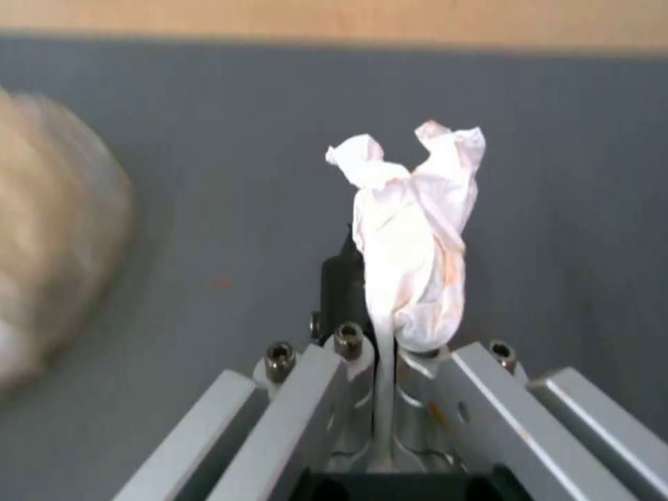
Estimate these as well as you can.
[request] Which is closest to the camera between the spot at (111, 346) and the spot at (226, 166)?
Options: the spot at (111, 346) | the spot at (226, 166)
[reply] the spot at (111, 346)
[request] Not the pixel distance, the real one: how far is the spot at (214, 100) from the spot at (341, 227)?
Options: 14.9 centimeters | 5.1 centimeters | 8.7 centimeters
[reply] 8.7 centimeters
[request] Between the spot at (572, 90) and the spot at (341, 227), what's closest to the camera?
Options: the spot at (572, 90) | the spot at (341, 227)
[reply] the spot at (341, 227)
[request] The spot at (572, 90) from the spot at (60, 373), distance?
Options: 106.8 centimeters | 51.2 centimeters | 11.7 centimeters | 24.5 centimeters
[reply] 24.5 centimeters
[request] Where along the depth axis is the spot at (303, 224), counting from the camera?
Options: 26.7 centimeters | 13.7 centimeters
[reply] 13.7 centimeters
